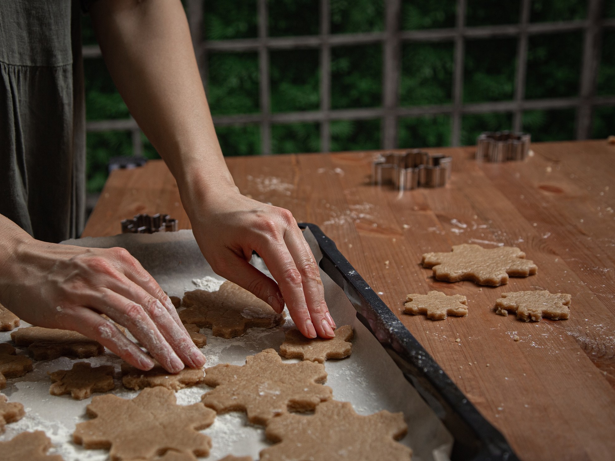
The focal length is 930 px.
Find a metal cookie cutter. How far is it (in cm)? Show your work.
Pixel: (411, 169)
Opposite edges: (372, 169), (449, 169)
Apparent size = 449 - 372 = 77 px
Physical size ≈ 9.1 cm
Depth = focal length * physical size / apparent size = 930 * 9.1 / 77 = 109.9 cm
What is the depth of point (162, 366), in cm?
67.4
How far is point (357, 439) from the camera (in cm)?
58.3
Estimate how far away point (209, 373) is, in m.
0.674
